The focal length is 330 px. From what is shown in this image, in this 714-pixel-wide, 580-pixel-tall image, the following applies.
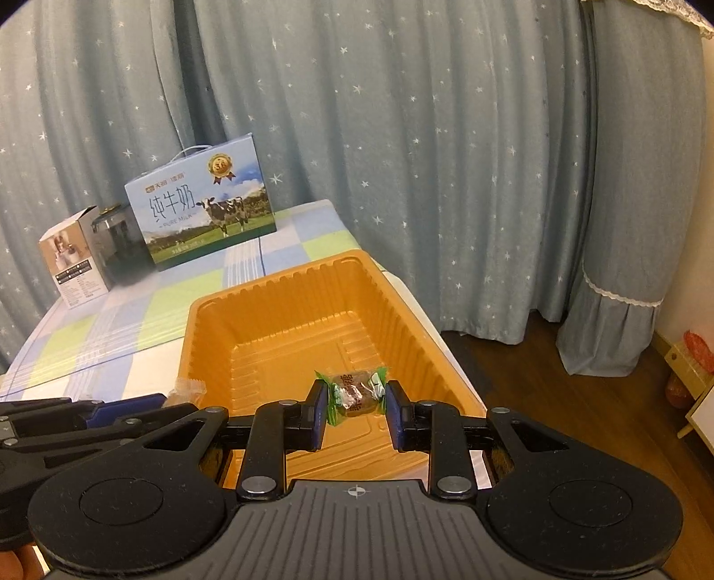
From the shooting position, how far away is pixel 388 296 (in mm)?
307

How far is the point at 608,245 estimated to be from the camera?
836mm

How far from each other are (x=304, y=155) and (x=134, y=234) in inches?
17.53

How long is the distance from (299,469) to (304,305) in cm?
19.8

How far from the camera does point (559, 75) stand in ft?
2.455

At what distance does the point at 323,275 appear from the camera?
0.383 metres

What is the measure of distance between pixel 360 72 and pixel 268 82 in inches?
8.88

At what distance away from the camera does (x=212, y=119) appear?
68.8 cm

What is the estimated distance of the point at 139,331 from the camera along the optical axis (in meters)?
0.448

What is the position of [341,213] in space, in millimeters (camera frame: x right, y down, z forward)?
(-40, -258, 873)

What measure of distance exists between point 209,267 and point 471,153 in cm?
81.7

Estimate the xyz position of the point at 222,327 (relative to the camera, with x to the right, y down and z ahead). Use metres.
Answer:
(-0.157, 0.021, 0.369)

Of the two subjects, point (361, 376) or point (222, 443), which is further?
point (361, 376)

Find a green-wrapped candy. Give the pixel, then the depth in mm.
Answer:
(353, 393), 137 mm

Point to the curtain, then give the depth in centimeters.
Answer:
(402, 134), 80.1 centimeters

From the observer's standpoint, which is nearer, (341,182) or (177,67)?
(177,67)

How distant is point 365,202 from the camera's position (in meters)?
0.886

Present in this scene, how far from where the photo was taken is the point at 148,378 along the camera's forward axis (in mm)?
361

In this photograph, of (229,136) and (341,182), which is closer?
(229,136)
